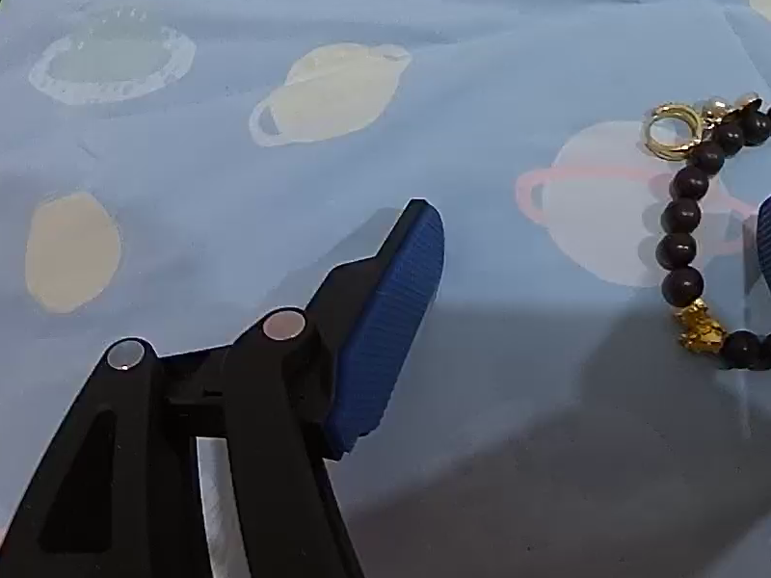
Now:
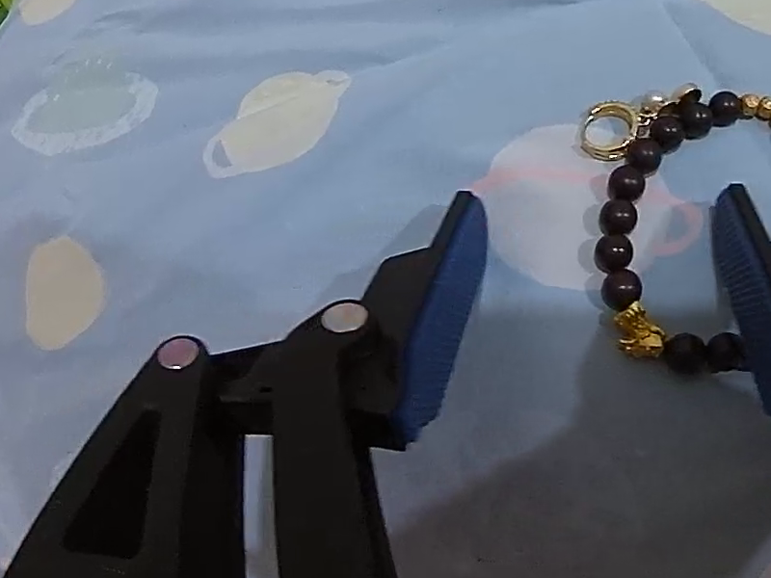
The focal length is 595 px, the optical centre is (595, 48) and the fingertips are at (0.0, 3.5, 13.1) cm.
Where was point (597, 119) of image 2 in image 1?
[661, 119]
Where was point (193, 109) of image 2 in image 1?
[235, 71]
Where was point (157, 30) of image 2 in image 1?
out of view
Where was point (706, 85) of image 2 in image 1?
[765, 95]
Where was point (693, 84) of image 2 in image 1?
[755, 93]
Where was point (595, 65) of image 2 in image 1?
[656, 66]
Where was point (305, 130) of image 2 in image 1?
[361, 104]
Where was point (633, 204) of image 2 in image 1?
[697, 204]
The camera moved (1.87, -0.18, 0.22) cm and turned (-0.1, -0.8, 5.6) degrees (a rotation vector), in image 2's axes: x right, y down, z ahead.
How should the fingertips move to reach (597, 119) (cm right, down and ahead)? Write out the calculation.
In image 1: (661, 119)
Lens distortion: small
Without the rotation = (661, 119) rotated by (0.1, 0.8, -5.6) degrees = (676, 111)
Parallax in x = 676 - 597 = 79 px
Pixels from centre = 676 - 595 = 81 px
Depth = (focal length * move right - pixels from centre * move ahead) / parallax = (595 * 1.87 - 81 * 0.22) / 79 = (1112.65 - 17.82) / 79 = 1094.83 / 79 = 13.9 cm
Right of the camera = (x - centre x) * depth / focal length = (597 - 595) * 13.9 / 595 = 0.0 cm
Down from the camera = (y - centre y) * depth / focal length = (119 - 48) * 13.9 / 595 = 1.7 cm
From the fingertips = (right, down, depth) - fingertips = (0.0, 1.7, 13.9) - (0.0, 3.5, 13.1) = (0.0, -1.8, 0.8) cm
Between the fingers? maybe
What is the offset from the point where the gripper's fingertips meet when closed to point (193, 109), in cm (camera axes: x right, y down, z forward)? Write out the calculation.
In image 1: (235, 71)
Lens distortion: too large to triangulate
Estimated depth ~ 14.0 cm
Right of the camera ~ -11.4 cm
Down from the camera ~ 1.7 cm
From the fingertips = (right, down, depth) - fingertips = (-11.4, 1.7, 14.0) - (0.0, 3.5, 13.1) = (-11.4, -1.8, 0.9) cm
Between the fingers? no
